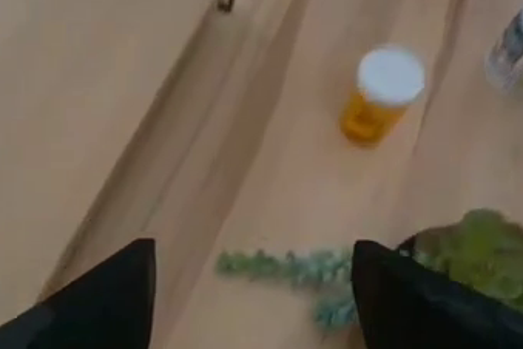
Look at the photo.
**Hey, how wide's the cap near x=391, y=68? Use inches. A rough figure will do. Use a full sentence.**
From the image, the width of the cap near x=391, y=68 is estimated at 2in.

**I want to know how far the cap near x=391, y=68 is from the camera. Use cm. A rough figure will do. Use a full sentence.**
Relative to the camera, the cap near x=391, y=68 sits at a depth of 34cm.

